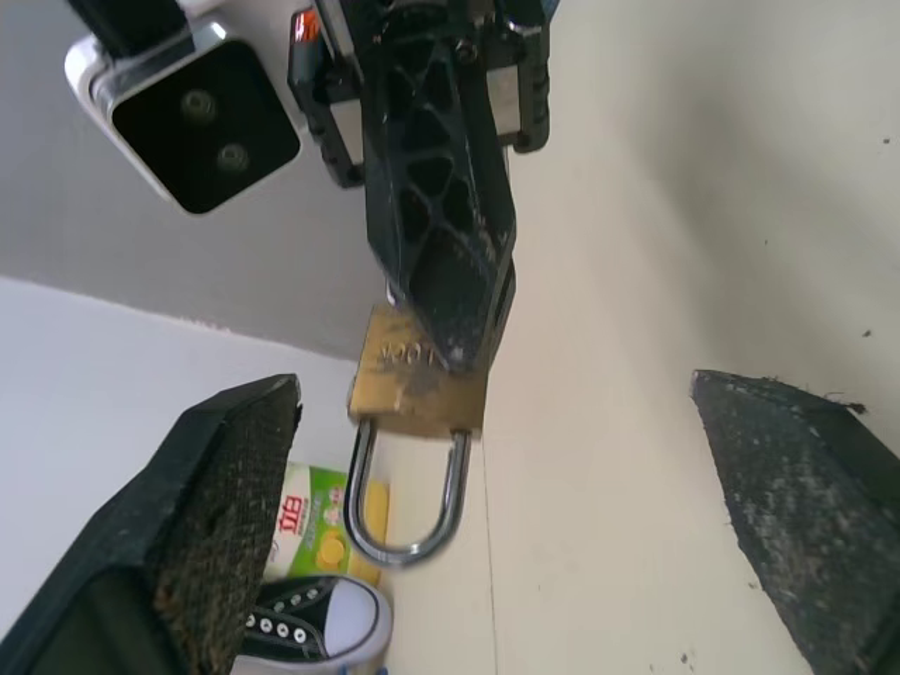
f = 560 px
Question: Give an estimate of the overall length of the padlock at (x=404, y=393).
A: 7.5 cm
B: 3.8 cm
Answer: B

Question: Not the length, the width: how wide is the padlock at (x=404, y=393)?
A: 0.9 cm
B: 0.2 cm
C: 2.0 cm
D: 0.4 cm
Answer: C

